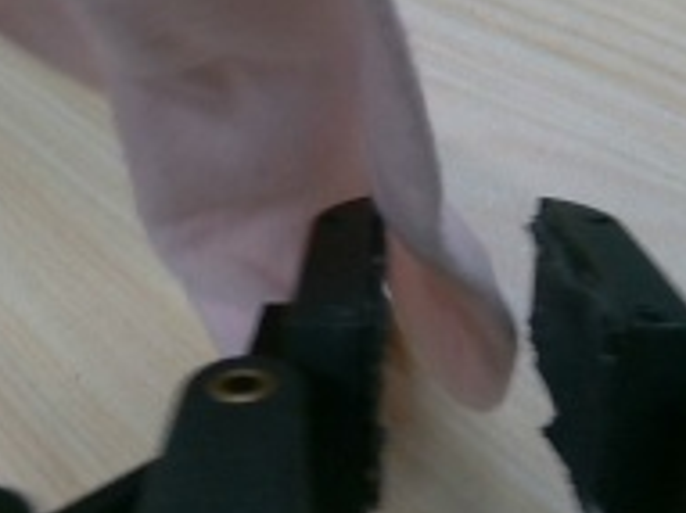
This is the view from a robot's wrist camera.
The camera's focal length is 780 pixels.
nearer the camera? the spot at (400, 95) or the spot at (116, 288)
The spot at (400, 95) is nearer.
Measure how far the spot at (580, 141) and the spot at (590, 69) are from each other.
Looks like 2.2 cm.
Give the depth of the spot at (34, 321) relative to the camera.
The camera is 18.4 cm from the spot at (34, 321).
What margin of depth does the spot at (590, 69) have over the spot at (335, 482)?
10.2 cm, approximately.
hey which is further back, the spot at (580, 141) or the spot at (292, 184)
The more distant is the spot at (580, 141).
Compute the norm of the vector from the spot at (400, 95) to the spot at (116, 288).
Roughly 10.1 cm in a straight line.
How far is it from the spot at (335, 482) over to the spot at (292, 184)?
About 7.6 cm, straight-line.
